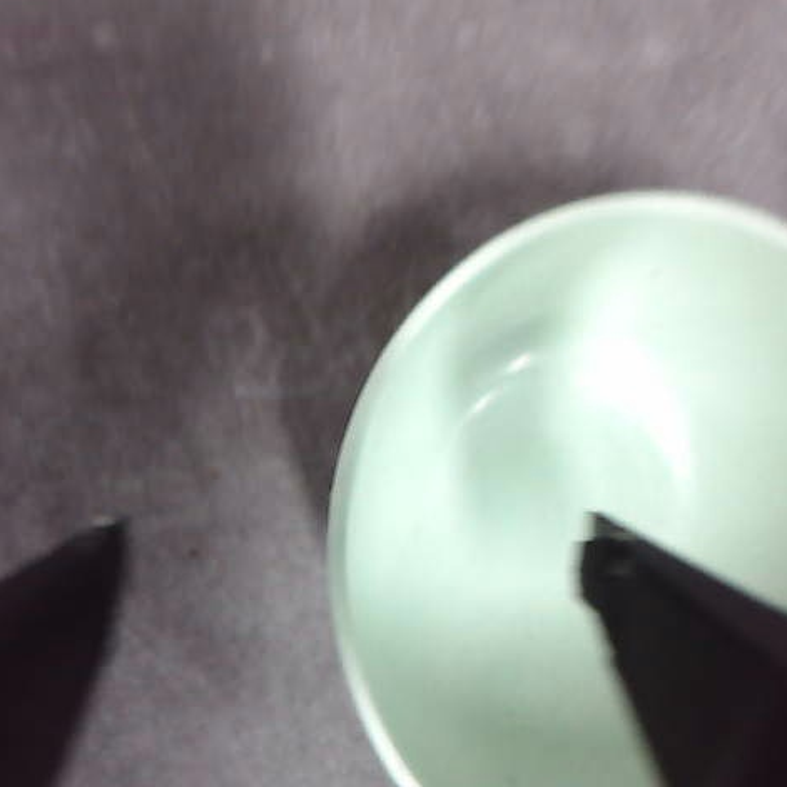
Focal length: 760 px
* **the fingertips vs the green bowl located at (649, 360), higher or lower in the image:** lower
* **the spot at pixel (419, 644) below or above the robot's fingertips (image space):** below
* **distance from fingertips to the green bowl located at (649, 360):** 4.0 inches
